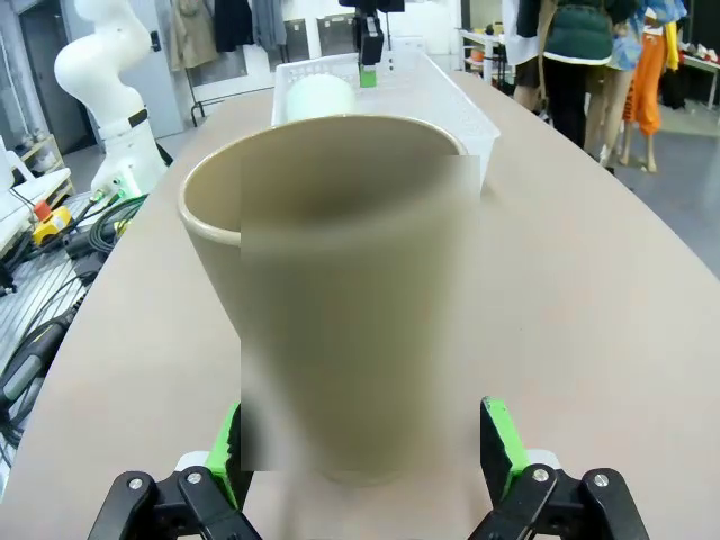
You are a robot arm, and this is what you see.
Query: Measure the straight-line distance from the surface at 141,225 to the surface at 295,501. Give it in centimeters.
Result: 37.4 cm
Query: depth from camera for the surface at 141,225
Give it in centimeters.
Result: 42.9 cm
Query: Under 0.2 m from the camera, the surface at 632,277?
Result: no
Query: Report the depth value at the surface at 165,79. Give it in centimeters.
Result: 309.0 cm
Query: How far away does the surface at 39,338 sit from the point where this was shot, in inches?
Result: 17.1 in
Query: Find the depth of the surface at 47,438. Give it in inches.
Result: 8.6 in
